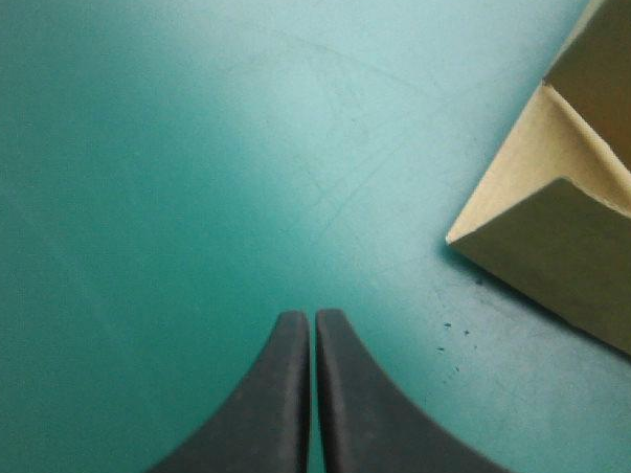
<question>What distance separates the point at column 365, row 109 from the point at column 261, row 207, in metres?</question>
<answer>0.090 metres</answer>
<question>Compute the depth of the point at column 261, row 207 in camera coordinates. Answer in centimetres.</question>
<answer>32.3 centimetres</answer>
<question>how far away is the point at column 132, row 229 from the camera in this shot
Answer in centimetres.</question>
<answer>33.2 centimetres</answer>
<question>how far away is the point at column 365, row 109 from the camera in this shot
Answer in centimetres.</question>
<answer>32.2 centimetres</answer>
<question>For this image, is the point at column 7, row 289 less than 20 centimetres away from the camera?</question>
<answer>no</answer>
